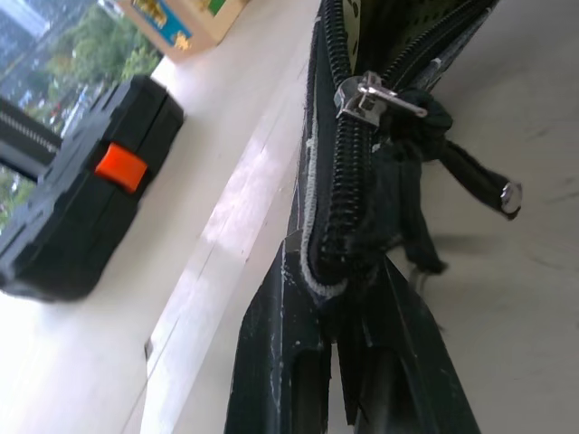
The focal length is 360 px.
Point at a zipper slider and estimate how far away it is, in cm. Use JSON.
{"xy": [363, 99], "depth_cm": 6.9}
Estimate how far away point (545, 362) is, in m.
0.099
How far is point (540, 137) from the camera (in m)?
0.135
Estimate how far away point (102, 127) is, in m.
0.298
